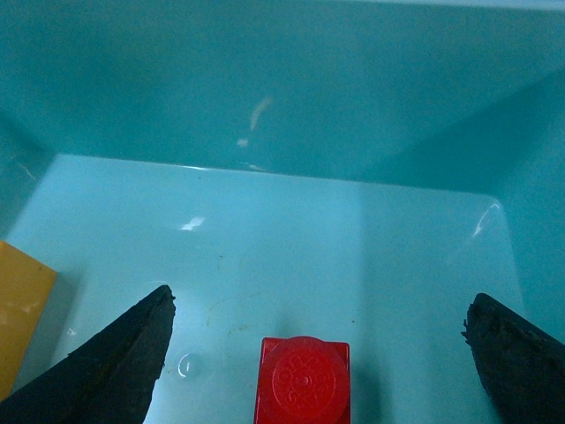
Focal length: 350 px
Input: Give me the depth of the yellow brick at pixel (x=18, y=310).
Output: 6.0 inches.
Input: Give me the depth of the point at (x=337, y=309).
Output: 6.5 inches.
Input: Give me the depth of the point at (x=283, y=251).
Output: 7.2 inches.
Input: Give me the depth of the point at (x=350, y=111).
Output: 6.4 inches.
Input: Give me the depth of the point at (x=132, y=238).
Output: 7.4 inches.
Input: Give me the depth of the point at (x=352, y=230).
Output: 7.3 inches.
